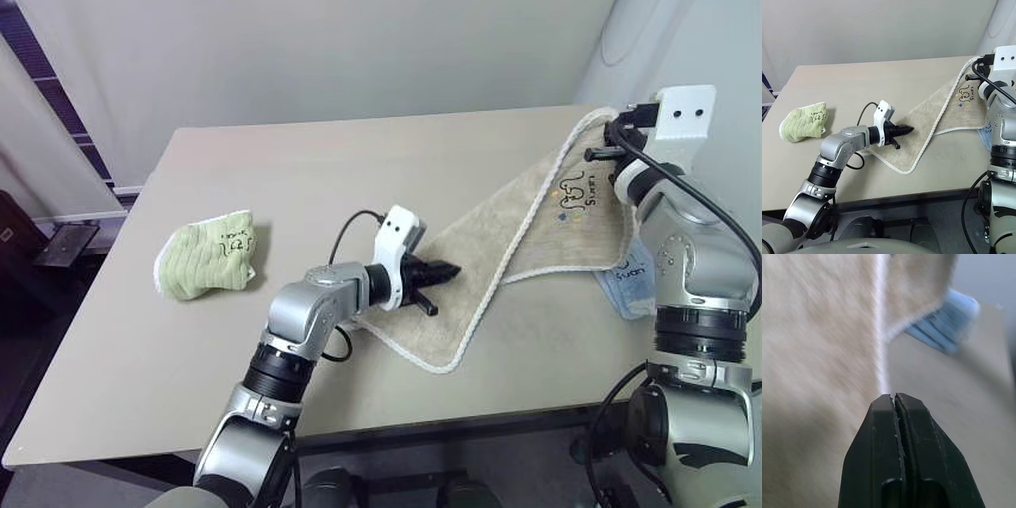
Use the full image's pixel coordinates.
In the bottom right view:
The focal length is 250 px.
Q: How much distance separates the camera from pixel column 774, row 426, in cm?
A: about 15.1 cm
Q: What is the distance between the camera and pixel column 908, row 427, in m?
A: about 0.073 m
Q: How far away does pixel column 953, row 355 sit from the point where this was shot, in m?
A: about 0.359 m
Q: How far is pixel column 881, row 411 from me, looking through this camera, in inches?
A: about 3.2 in
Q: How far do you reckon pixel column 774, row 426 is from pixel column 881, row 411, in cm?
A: about 10.1 cm
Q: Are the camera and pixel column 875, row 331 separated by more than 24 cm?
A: no
